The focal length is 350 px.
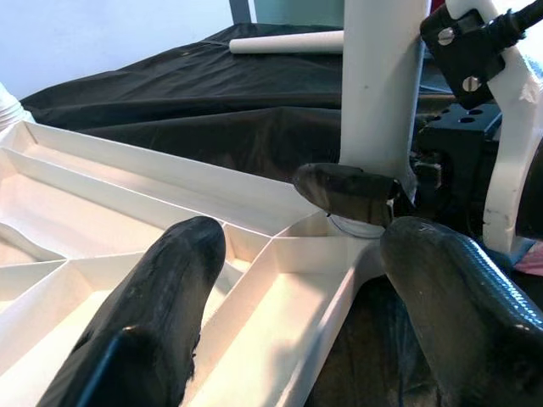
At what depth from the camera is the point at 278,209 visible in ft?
0.747

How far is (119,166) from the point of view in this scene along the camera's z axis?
0.299m

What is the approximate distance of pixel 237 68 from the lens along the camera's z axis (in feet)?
1.776

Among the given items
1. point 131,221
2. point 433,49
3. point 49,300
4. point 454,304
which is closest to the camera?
point 454,304

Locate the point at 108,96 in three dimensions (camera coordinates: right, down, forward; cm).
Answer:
(-23.9, -15.4, 49.3)

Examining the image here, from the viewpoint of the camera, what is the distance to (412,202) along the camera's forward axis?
0.171 meters

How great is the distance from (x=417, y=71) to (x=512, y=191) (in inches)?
2.52

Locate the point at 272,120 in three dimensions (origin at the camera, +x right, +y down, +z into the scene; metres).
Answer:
(-0.002, -0.082, 0.343)

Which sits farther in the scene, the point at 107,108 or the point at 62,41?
the point at 62,41

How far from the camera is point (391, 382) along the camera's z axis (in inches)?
6.18

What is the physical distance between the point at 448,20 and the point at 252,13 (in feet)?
3.034

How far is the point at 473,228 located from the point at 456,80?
6.1 cm

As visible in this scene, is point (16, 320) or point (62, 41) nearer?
point (16, 320)

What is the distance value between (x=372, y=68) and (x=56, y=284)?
19.3 centimetres

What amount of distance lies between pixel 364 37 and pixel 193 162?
0.152m

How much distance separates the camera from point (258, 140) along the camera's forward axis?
332mm

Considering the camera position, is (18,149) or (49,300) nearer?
(49,300)

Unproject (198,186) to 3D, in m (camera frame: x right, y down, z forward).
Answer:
(-0.058, -0.013, 0.259)

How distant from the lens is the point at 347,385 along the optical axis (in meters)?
0.157

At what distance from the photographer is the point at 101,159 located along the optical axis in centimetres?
30.8

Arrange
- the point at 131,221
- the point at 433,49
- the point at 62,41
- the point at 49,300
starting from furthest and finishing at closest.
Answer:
the point at 62,41, the point at 131,221, the point at 49,300, the point at 433,49

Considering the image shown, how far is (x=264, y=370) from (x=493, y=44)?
15.8 cm

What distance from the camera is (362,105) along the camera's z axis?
0.158 m
